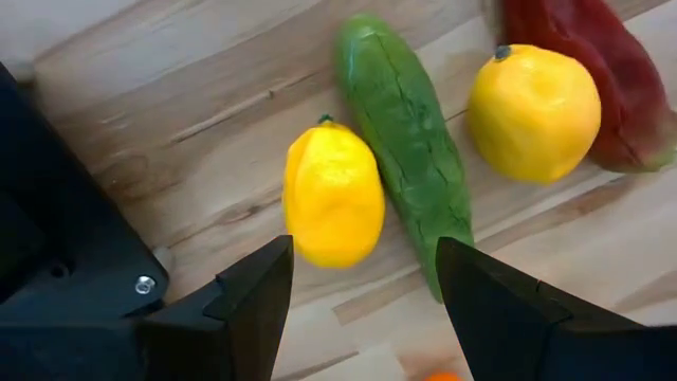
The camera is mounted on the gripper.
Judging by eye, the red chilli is 15.0 centimeters from the camera.
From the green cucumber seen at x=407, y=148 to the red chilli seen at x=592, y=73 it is 8.9 centimeters.
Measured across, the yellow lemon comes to 4.5 centimeters.
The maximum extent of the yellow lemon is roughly 6.7 centimeters.
